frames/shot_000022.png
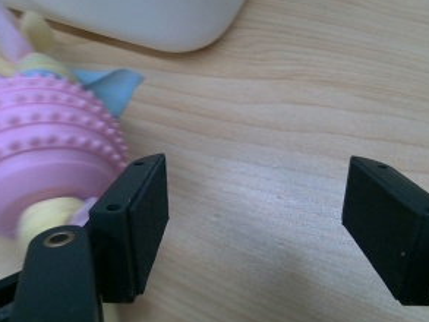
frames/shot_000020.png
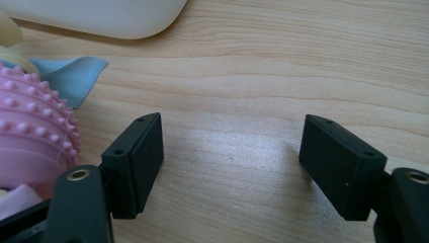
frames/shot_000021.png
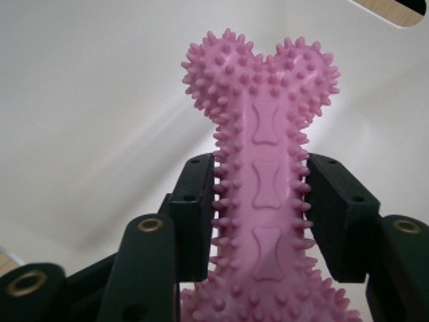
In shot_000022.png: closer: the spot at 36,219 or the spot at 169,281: The spot at 36,219.
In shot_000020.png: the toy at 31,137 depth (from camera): 6.6 centimeters.
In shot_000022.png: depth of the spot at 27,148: 9.1 centimeters.
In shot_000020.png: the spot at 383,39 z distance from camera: 14.5 centimeters.
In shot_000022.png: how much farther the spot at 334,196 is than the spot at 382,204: 6.1 centimeters.
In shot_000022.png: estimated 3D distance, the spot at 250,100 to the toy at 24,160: 10.6 centimeters.
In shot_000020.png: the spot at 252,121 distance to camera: 11.4 centimeters.
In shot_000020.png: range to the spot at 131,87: 12.4 centimeters.
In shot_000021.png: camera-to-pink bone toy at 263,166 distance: 8.1 centimeters.
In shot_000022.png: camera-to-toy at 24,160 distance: 9.1 centimeters.
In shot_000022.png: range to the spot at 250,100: 16.2 centimeters.
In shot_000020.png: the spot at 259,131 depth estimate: 11.1 centimeters.
